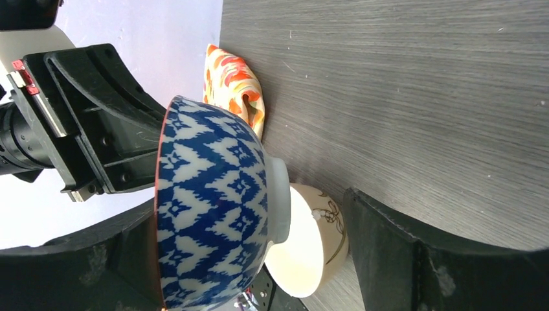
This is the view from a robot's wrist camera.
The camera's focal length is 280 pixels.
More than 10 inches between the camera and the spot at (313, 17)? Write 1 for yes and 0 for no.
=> 1
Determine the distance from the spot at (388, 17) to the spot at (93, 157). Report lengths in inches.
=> 10.3
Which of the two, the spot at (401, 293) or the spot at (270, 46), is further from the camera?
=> spot at (270, 46)
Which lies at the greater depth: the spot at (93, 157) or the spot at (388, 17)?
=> spot at (388, 17)
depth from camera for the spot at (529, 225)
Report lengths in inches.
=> 6.7
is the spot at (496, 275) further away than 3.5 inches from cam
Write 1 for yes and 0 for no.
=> 0
